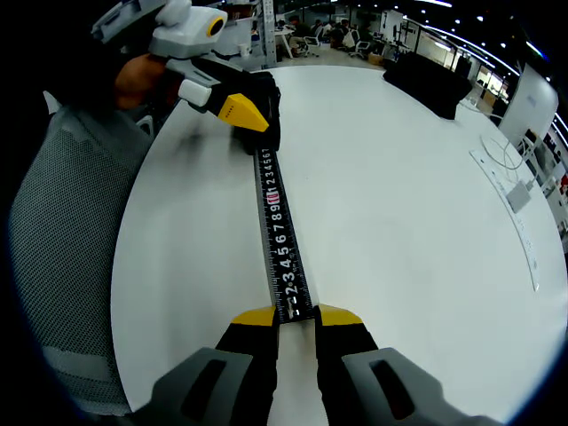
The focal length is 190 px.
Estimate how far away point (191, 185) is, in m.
0.19
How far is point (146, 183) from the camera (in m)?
0.20
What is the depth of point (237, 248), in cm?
15.1
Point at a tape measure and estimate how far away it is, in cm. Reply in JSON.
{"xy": [285, 270], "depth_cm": 12.4}
